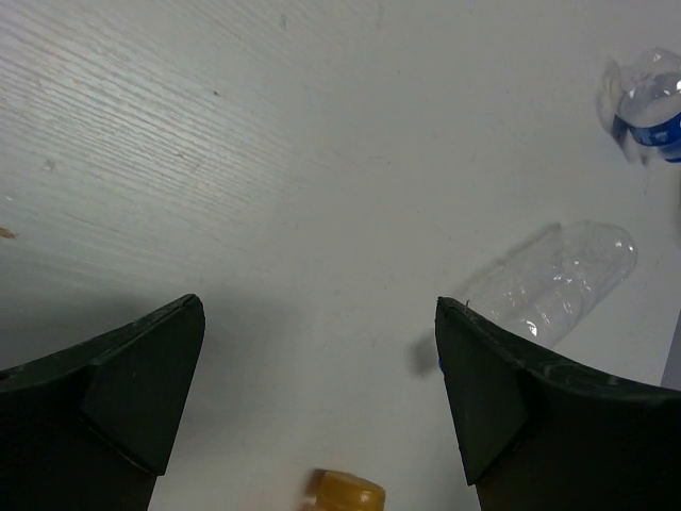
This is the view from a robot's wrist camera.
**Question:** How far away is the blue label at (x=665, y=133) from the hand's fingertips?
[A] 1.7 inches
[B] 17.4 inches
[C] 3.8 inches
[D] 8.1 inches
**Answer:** B

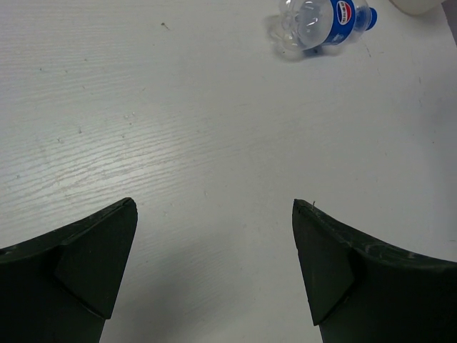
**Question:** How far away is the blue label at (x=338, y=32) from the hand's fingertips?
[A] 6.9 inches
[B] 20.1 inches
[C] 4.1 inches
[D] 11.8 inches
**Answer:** D

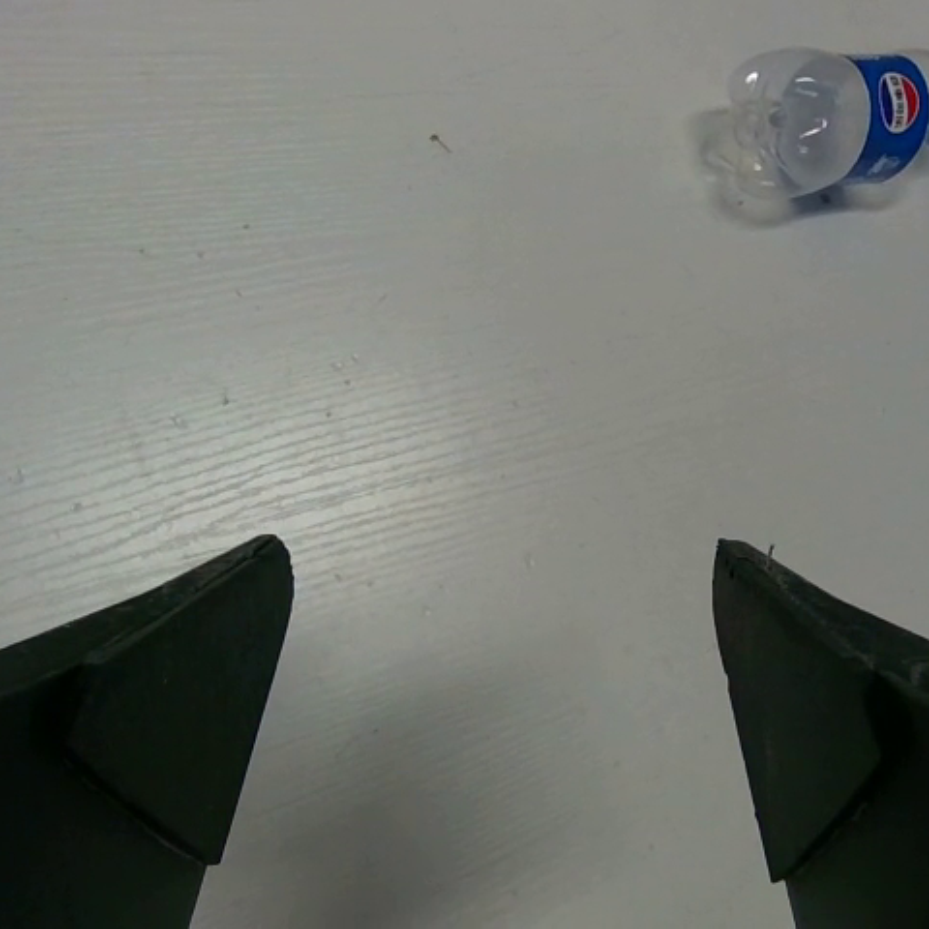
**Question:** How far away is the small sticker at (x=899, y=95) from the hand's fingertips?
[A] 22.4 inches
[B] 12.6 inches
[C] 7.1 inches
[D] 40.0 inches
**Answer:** B

